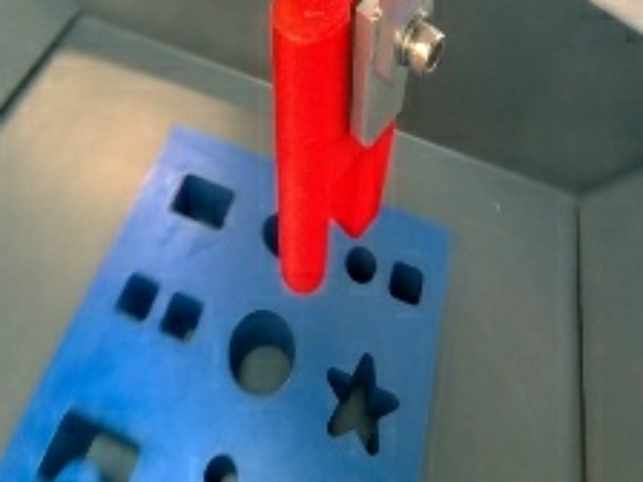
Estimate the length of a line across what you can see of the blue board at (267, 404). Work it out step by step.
Physical size ≈ 22.5 cm
Edges: (73, 328), (420, 464)
Size in the image = √((420 - 73)² + (464 - 328)²) = 373 px
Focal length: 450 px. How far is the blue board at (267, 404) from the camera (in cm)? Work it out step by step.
Distance = focal length × physical size / size in the image = 450 × 22.5 / 373 = 27.1 cm
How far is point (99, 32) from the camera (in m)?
0.48
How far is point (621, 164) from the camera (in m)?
0.39
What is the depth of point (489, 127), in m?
0.41
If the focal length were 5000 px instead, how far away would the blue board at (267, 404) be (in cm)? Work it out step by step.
Distance = focal length × physical size / size in the image = 5000 × 22.5 / 373 = 301.6 cm
